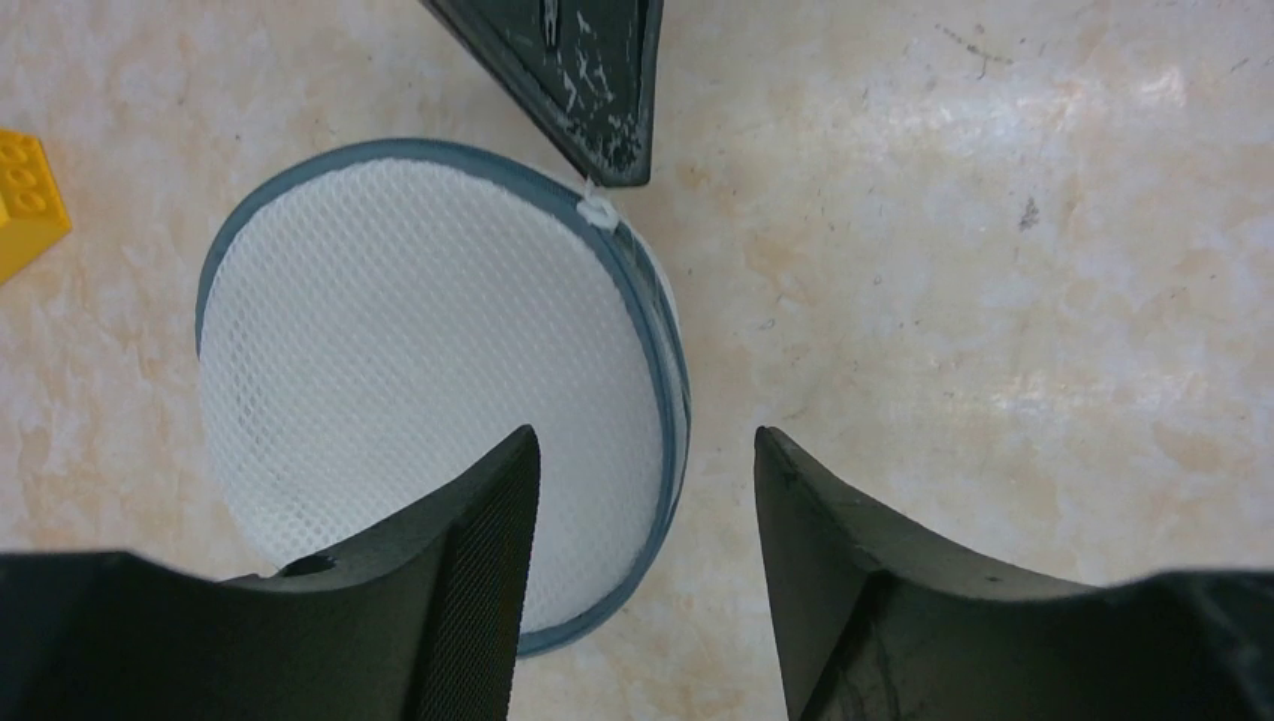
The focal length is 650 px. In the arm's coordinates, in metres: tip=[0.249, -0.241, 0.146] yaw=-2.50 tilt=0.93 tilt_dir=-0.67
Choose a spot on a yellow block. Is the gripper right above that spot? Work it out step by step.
Yellow block: pixel (33, 211)
Going straight down, the gripper lands at: (658, 441)
Gap right in the picture ≈ -0.405 m
Gap up in the picture ≈ 0.110 m
Picture right, in the arm's axes = (cos(yaw), sin(yaw)) = (cos(-2.50), sin(-2.50)) = (-0.801, -0.598)
Picture up, in the arm's axes = (-sin(yaw), cos(yaw)) = (0.598, -0.801)
Move = gap right × picture right + gap up × picture up = -0.405 × (-0.801, -0.598) + 0.110 × (0.598, -0.801) = (0.390, 0.154) m
Goal = tip + move = (0.249, -0.241) + (0.390, 0.154) = (0.639, -0.087) m
Distance to move = √(0.390² + 0.154²) = 0.419 m
Lined up (within 0.02 m)? 0.419 ≥ 0.02, so no
